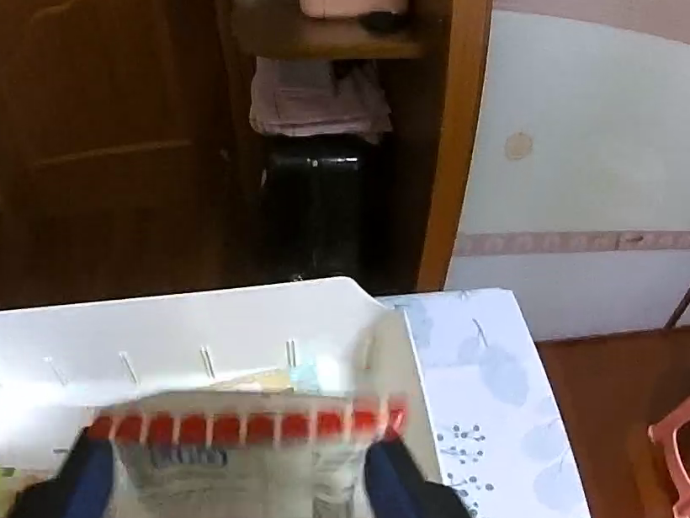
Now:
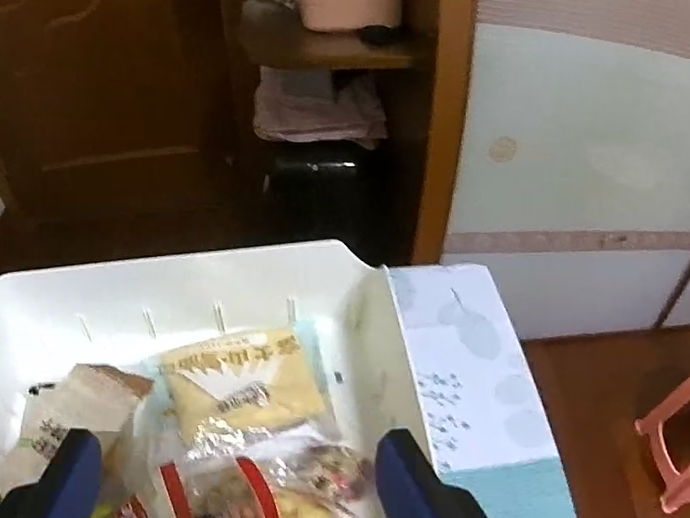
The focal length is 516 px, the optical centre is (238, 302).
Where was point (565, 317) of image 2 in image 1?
[577, 319]
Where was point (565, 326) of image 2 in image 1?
[577, 327]
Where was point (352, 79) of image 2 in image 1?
[354, 68]
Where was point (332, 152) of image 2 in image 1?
[333, 147]
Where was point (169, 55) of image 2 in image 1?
[160, 45]
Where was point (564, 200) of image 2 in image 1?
[580, 199]
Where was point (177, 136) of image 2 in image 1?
[170, 130]
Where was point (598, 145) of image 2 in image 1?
[617, 142]
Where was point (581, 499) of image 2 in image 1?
[593, 510]
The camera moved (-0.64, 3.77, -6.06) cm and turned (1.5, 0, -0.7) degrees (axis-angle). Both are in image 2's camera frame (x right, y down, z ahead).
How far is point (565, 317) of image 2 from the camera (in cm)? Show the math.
Same point in image 1: (577, 319)
Lens distortion: too large to triangulate
Depth ≈ 106.8 cm
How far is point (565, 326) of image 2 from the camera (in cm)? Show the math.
Same point in image 1: (577, 327)
Lens distortion: too large to triangulate
Depth ≈ 108.8 cm
